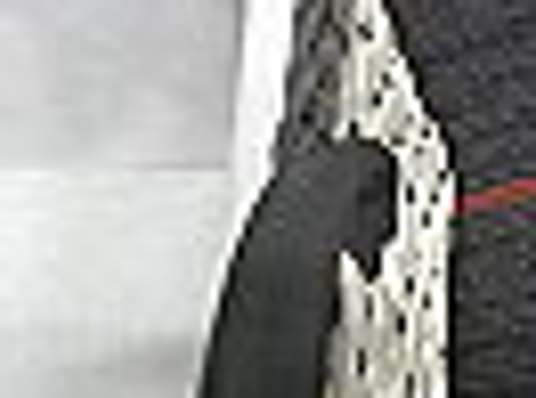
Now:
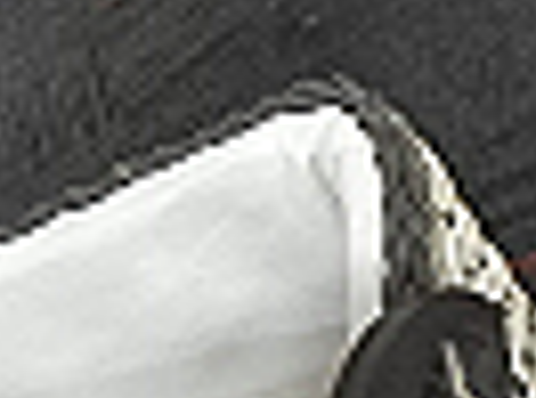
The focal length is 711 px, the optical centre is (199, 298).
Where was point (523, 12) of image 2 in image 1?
out of view
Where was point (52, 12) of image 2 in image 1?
out of view
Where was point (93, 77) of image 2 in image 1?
out of view
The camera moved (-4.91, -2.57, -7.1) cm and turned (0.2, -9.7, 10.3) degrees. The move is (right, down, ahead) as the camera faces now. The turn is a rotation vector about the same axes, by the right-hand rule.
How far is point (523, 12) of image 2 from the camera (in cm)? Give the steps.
In image 1: out of view, so can't triangulate
Estimated depth: about 36.1 cm
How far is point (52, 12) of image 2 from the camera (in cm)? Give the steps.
In image 1: out of view, so can't triangulate
Estimated depth: about 59.0 cm
